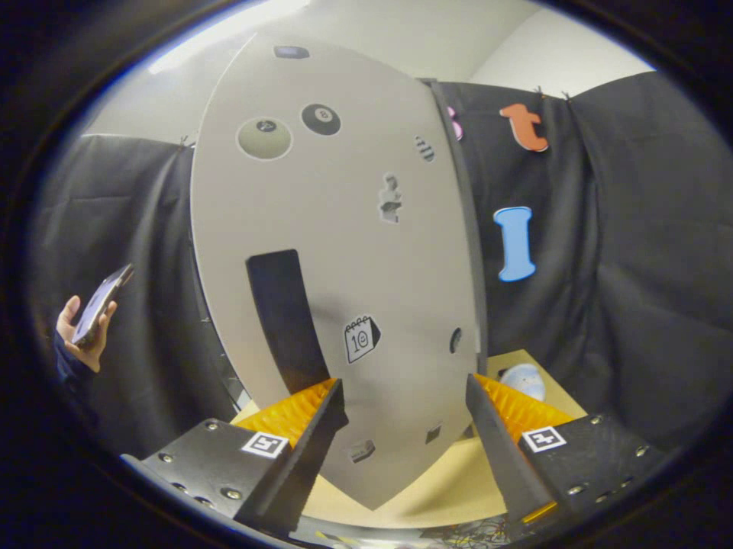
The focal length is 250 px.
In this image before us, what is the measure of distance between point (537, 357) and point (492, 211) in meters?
0.868

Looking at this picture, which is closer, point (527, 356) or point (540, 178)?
point (540, 178)

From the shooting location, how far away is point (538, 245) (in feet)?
2.794

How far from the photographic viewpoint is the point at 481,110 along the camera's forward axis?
718 mm

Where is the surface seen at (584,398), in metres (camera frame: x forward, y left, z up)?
(0.862, -1.241, -0.843)

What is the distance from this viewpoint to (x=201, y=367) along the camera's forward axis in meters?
0.841

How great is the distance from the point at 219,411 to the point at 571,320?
1.727 m

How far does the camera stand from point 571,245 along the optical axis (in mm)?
781

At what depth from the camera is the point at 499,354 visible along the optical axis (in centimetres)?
100.9

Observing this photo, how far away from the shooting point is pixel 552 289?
0.865 meters

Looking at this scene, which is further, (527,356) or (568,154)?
(527,356)

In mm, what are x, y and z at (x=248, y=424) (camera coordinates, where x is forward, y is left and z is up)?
(85, 58, -76)

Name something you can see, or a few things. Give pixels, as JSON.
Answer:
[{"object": "phone", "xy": [98, 309]}, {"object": "black vertical handle strip", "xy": [284, 316]}, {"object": "grey cabinet door", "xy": [339, 229]}, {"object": "tan tabletop", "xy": [438, 487]}]

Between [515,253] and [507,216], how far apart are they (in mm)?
175

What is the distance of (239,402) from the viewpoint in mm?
910

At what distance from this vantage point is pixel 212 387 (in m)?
0.846

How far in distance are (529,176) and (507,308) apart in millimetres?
655
